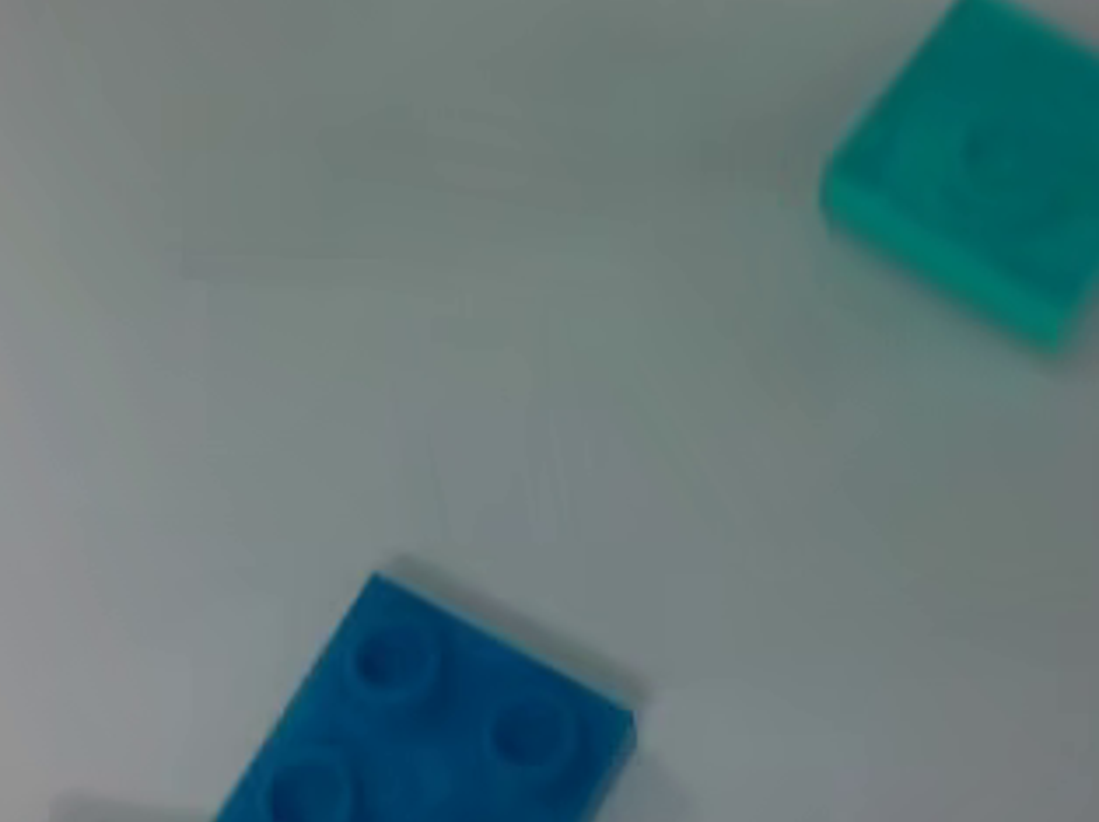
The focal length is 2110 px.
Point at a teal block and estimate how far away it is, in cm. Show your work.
Pixel: (1009, 166)
Opposite edges: (933, 283), (1080, 45)
Size in the image = √((1080 - 933)² + (283 - 45)²) = 280 px
True size ≈ 3.2 cm
Distance from the camera = focal length × true size / size in the image = 2110 × 3.2 / 280 = 24.1 cm
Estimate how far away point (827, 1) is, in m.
0.256
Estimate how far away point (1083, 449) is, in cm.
22.8
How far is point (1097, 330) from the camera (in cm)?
23.5
